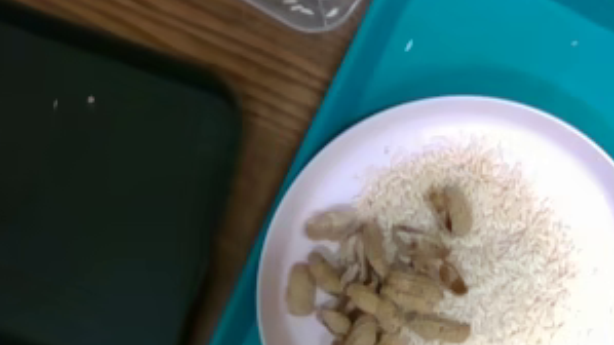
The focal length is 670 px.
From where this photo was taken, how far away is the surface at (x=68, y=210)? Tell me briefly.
The distance from the camera to the surface at (x=68, y=210) is 33.9cm.
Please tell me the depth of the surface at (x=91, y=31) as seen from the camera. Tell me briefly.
The range from the camera to the surface at (x=91, y=31) is 33.8cm.
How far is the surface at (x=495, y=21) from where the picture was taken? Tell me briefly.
From the viewpoint of this photo, the surface at (x=495, y=21) is 30.9cm away.
